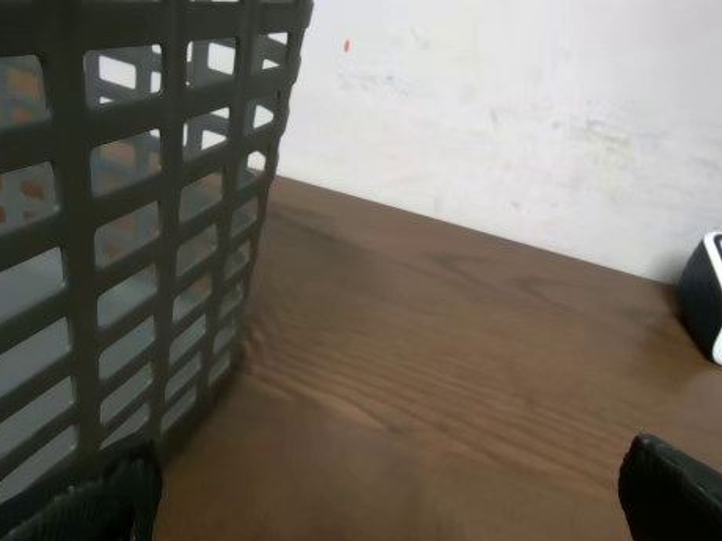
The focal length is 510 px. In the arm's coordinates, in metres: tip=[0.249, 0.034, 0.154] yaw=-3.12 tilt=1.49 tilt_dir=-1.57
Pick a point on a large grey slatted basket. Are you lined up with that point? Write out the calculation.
Large grey slatted basket: at (80, 157)
Going straight down, the gripper lands: below the picture
Offset right in the picture ≈ -0.082 m
Offset up in the picture ≈ 0.058 m
Picture right, in the arm's axes = (cos(yaw), sin(yaw)) = (cos(-3.12), sin(-3.12)) = (-1.000, -0.022)
Picture up, in the arm's axes = (-sin(yaw), cos(yaw)) = (0.022, -1.000)
Move = offset right * picture right + offset up * picture up = -0.082 * (-1.000, -0.022) + 0.058 * (0.022, -1.000) = (0.083, -0.056) m
New position = tip + move = (0.249, 0.034) + (0.083, -0.056) = (0.332, -0.022) m
Length of the move = sqrt(0.083^2 + (-0.056)^2) = 0.100 m
Lined up (within 0.02 m)? 0.100 >= 0.02, so no
